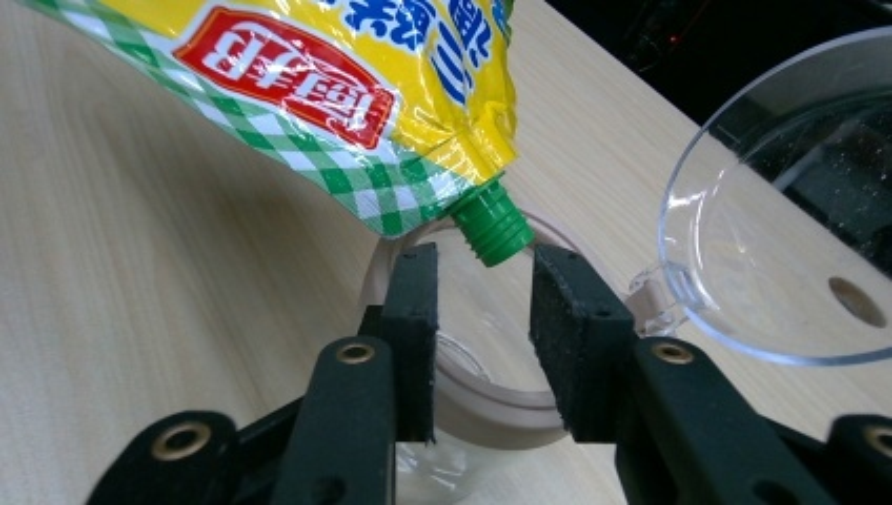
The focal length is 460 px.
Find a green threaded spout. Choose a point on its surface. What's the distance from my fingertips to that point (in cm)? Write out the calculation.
Where the fingertips would meet: pixel (480, 287), depth ≈ 11.2 cm
Green threaded spout: pixel (489, 226), depth ≈ 11.0 cm
Ahead = object depth - fingertip depth = 11.0 - 11.2 = -0.2 cm
Right of the fingertips ≈ 0.2 cm
Down from the fingertips ≈ -1.5 cm
Distance = √(ahead² + right² + down²) = √((-0.2)² + 0.2² + (-1.5)²) = 1.5 cm
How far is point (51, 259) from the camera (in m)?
0.187
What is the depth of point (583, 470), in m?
0.205
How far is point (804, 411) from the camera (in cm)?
27.7
